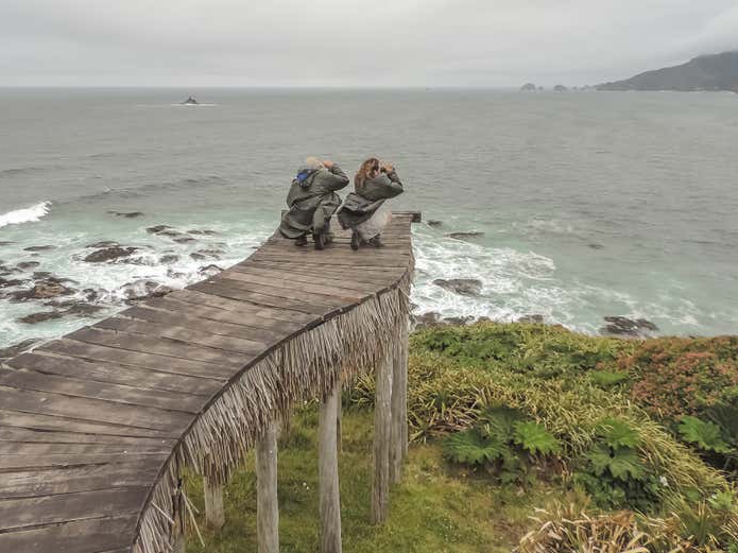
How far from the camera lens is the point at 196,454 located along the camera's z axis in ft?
15.3

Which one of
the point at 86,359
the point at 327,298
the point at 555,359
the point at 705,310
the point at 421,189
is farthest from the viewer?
the point at 421,189

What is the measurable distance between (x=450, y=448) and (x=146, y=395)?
716cm

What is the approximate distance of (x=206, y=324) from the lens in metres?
6.50

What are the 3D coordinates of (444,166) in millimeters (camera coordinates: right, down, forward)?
(8688, -12737, 61174)

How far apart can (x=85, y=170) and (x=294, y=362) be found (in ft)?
186

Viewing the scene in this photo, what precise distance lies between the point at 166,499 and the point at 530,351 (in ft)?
43.5

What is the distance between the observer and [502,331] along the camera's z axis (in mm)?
18058

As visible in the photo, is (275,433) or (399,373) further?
(399,373)

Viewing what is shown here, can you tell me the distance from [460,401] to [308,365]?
6547 mm

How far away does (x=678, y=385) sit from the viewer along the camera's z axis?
1224cm

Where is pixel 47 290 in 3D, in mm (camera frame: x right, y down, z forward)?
(-14365, 614, 23527)

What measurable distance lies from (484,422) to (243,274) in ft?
20.1

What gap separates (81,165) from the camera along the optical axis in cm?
5672

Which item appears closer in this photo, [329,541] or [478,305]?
[329,541]

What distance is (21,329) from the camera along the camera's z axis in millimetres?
20488

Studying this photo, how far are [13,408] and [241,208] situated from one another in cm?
3751

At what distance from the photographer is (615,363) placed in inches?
579

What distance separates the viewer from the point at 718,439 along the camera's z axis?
10.6m

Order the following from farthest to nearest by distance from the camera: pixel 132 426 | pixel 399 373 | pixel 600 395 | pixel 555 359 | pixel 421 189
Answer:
pixel 421 189 → pixel 555 359 → pixel 600 395 → pixel 399 373 → pixel 132 426

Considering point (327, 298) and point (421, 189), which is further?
point (421, 189)

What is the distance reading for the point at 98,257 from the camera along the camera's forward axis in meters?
28.2

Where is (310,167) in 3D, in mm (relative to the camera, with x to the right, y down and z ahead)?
(-1011, -1892, 9155)
